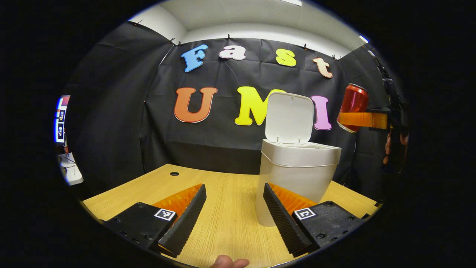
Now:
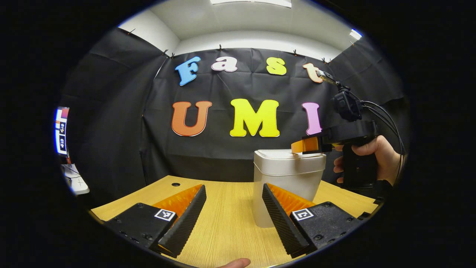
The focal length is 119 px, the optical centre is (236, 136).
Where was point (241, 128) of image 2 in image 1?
[247, 116]
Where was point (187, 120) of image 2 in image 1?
[191, 106]
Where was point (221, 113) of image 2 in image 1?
[227, 100]
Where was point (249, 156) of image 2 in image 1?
[254, 146]
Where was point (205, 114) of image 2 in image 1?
[210, 100]
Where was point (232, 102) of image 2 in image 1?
[239, 89]
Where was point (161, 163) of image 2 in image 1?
[161, 150]
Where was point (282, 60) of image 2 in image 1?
[291, 52]
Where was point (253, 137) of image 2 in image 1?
[259, 126]
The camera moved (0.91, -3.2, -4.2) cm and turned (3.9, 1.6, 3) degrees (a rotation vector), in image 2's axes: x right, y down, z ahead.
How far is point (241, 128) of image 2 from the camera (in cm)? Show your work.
Same point in image 1: (247, 116)
Lens distortion: small
With the camera's turn undone = (247, 116) rotated by (-3.9, -1.6, -3) degrees = (243, 124)
Disparity in y = 124 - 128 = -4 px, too small to triangulate
Estimated depth ~ 81.8 cm
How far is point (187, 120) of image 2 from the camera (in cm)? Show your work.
Same point in image 1: (191, 106)
Lens distortion: too large to triangulate
Estimated depth ~ 81.1 cm
